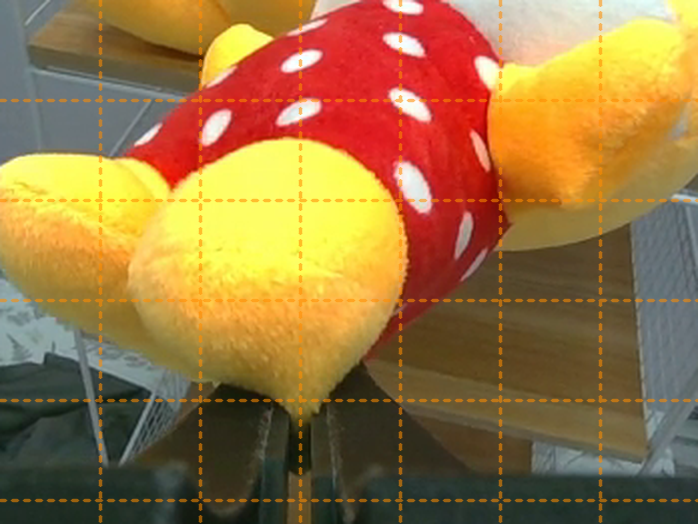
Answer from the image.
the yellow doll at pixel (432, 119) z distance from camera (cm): 13.1
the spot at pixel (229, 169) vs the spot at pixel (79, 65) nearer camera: spot at pixel (229, 169)
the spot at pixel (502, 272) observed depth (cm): 46.3
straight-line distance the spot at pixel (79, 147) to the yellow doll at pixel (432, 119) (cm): 56.5
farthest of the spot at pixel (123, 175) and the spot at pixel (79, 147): spot at pixel (79, 147)
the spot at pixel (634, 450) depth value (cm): 38.6
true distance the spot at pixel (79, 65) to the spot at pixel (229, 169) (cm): 21.8
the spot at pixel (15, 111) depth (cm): 62.7
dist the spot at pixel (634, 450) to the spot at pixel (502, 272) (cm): 12.4
